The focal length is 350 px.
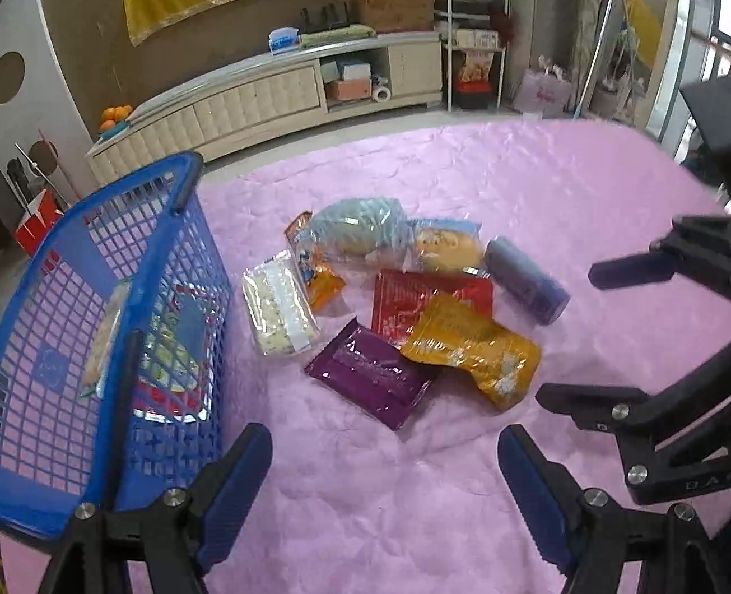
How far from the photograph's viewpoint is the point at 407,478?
17.5 centimetres

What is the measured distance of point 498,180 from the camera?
0.351 metres

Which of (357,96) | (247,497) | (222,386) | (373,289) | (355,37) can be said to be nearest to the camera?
(247,497)

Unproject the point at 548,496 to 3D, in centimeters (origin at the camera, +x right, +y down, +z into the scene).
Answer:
(4.5, 4.8, 6.5)

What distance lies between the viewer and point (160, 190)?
9.11 inches

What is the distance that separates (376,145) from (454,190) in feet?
0.465

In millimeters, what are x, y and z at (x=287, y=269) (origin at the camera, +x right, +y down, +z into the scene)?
(-63, -23, 274)

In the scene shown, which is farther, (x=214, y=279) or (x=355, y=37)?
(x=355, y=37)

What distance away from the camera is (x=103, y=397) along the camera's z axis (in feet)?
0.301

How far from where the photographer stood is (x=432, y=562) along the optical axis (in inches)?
5.58

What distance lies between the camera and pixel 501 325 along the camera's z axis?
0.229m

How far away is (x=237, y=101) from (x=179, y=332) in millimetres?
1422

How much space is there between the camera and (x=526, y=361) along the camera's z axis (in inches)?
8.20

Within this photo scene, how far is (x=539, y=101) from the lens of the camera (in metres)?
1.363

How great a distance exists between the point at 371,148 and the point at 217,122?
120.5 cm

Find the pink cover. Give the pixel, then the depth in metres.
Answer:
[378,546], 0.151 metres

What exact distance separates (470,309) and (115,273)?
1.057 ft

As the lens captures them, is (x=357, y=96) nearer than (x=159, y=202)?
No
